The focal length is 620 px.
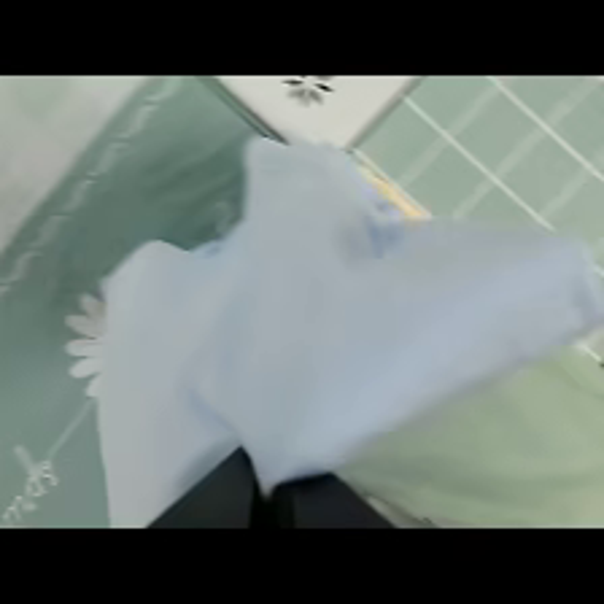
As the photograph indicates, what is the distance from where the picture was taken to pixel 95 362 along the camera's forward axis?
529mm

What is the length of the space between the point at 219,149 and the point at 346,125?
104 mm

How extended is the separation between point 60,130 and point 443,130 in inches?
12.29

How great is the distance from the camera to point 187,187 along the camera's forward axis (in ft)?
1.668

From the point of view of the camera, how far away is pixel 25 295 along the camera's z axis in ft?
1.714

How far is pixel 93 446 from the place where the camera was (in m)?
0.533

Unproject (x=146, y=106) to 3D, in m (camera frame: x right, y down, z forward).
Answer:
(-0.094, -0.188, 0.506)

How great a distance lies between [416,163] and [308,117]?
95mm

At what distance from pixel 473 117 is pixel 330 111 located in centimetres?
11.4

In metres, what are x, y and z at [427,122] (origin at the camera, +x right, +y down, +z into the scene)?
(0.133, -0.171, 0.497)

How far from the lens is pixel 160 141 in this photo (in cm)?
50.8

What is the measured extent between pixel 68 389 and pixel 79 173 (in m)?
0.182

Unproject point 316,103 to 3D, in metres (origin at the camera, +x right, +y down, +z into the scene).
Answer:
(0.044, -0.187, 0.499)

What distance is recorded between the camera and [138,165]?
0.510m

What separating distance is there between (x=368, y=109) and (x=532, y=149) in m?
0.135

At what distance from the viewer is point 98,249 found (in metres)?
0.518

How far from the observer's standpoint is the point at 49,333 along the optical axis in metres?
0.525

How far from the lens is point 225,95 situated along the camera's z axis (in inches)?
19.72
